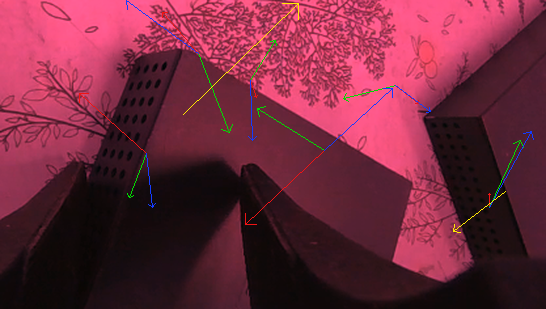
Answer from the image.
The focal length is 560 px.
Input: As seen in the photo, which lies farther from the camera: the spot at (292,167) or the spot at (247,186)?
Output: spot at (292,167)
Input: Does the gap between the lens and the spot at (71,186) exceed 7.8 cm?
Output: Yep.
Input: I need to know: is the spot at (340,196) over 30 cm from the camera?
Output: Nope.
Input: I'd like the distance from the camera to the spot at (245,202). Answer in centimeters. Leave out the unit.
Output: 14.1
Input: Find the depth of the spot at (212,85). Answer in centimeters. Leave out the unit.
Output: 14.8
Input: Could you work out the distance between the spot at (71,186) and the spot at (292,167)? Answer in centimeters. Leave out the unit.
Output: 6.9
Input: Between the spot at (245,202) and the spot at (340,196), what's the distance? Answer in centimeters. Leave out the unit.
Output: 4.7
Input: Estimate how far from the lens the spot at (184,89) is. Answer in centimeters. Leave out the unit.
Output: 14.2
